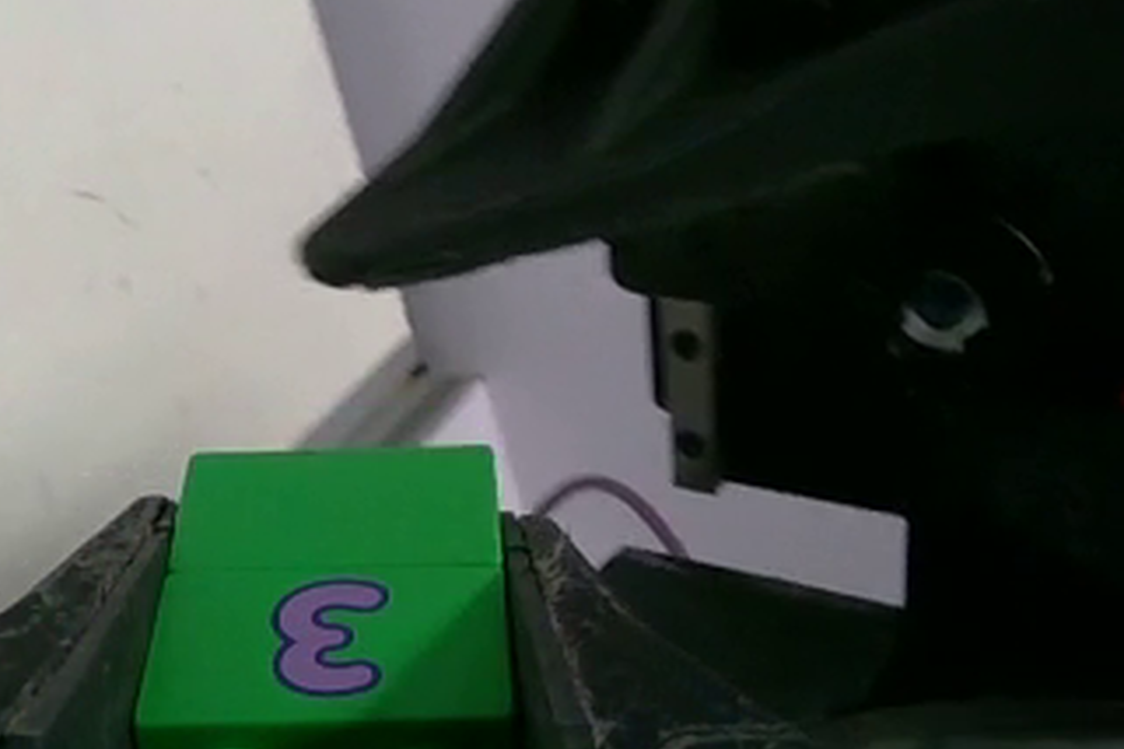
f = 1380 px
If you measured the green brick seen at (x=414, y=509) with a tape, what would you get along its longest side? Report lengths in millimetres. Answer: 31 millimetres.
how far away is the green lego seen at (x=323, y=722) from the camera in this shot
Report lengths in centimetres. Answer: 11.2 centimetres.
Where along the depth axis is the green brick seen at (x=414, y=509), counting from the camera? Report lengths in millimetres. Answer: 134 millimetres.
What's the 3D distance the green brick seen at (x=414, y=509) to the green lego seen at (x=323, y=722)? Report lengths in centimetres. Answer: 2.8 centimetres.
